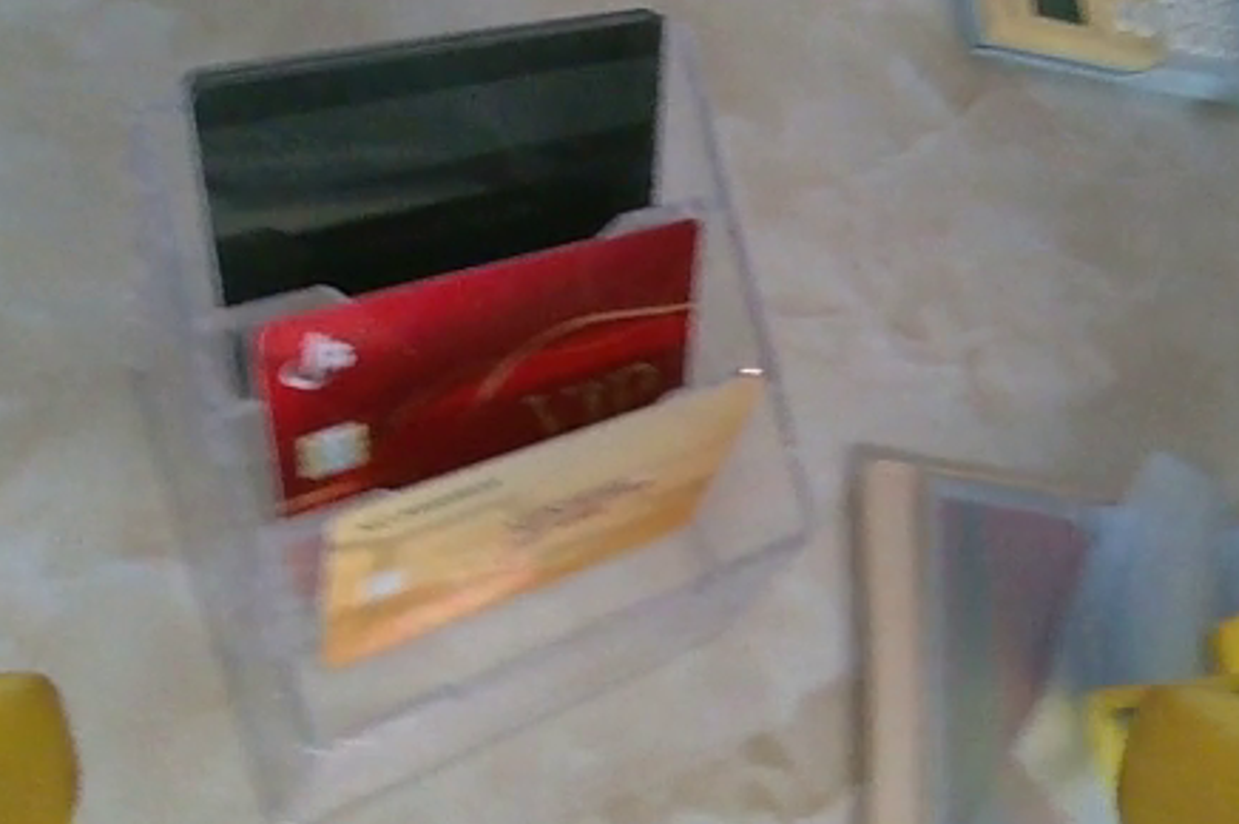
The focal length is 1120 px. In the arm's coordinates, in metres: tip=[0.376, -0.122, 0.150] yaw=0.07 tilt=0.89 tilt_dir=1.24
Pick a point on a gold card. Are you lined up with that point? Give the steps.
Gold card: at (521, 527)
Going straight down, the gripper lands at: (285, 731)
Offset right in the image ≈ 0.034 m
Offset up in the image ≈ 0.036 m
Image right, in the arm's axes = (cos(yaw), sin(yaw)) = (cos(0.07), sin(0.07)) = (0.998, 0.070)
Image up, in the arm's axes = (-sin(yaw), cos(yaw)) = (-0.070, 0.998)
Move = offset right × image right + offset up × image up = 0.034 × (0.998, 0.070) + 0.036 × (-0.070, 0.998) = (0.031, 0.038) m
New position = tip + move = (0.376, -0.122) + (0.031, 0.038) = (0.407, -0.084) m
Length of the move = √(0.031² + 0.038²) = 0.049 m
Lined up (within 0.02 m)? 0.049 ≥ 0.02, so no
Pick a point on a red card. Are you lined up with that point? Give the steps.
Red card: at (475, 382)
Going straight down, the gripper lands at: (285, 731)
Offset right in the image ≈ 0.019 m
Offset up in the image ≈ 0.059 m
Image right, in the arm's axes = (cos(yaw), sin(yaw)) = (cos(0.07), sin(0.07)) = (0.998, 0.070)
Image up, in the arm's axes = (-sin(yaw), cos(yaw)) = (-0.070, 0.998)
Move = offset right × image right + offset up × image up = 0.019 × (0.998, 0.070) + 0.059 × (-0.070, 0.998) = (0.015, 0.060) m
New position = tip + move = (0.376, -0.122) + (0.015, 0.060) = (0.391, -0.062) m
Length of the move = √(0.015² + 0.060²) = 0.062 m
Lined up (within 0.02 m)? 0.062 ≥ 0.02, so no
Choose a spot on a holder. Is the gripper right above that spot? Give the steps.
Holder: at (521, 657)
Going straight down, the gripper lands at: (285, 731)
Offset right in the image ≈ 0.046 m
Offset up in the image ≈ 0.015 m
Image right, in the arm's axes = (cos(yaw), sin(yaw)) = (cos(0.07), sin(0.07)) = (0.998, 0.070)
Image up, in the arm's axes = (-sin(yaw), cos(yaw)) = (-0.070, 0.998)
Move = offset right × image right + offset up × image up = 0.046 × (0.998, 0.070) + 0.015 × (-0.070, 0.998) = (0.045, 0.018) m
New position = tip + move = (0.376, -0.122) + (0.045, 0.018) = (0.421, -0.104) m
Length of the move = √(0.045² + 0.018²) = 0.048 m
Lined up (within 0.02 m)? 0.048 ≥ 0.02, so no
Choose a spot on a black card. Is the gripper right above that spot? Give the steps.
Black card: at (419, 152)
Going straight down, the gripper lands at: (285, 731)
Offset right in the image ≈ 0.001 m
Offset up in the image ≈ 0.090 m
Image right, in the arm's axes = (cos(yaw), sin(yaw)) = (cos(0.07), sin(0.07)) = (0.998, 0.070)
Image up, in the arm's axes = (-sin(yaw), cos(yaw)) = (-0.070, 0.998)
Move = offset right × image right + offset up × image up = 0.001 × (0.998, 0.070) + 0.090 × (-0.070, 0.998) = (-0.005, 0.090) m
New position = tip + move = (0.376, -0.122) + (-0.005, 0.090) = (0.371, -0.032) m
Length of the move = √((-0.005)² + 0.090²) = 0.090 m
Lined up (within 0.02 m)? 0.090 ≥ 0.02, so no
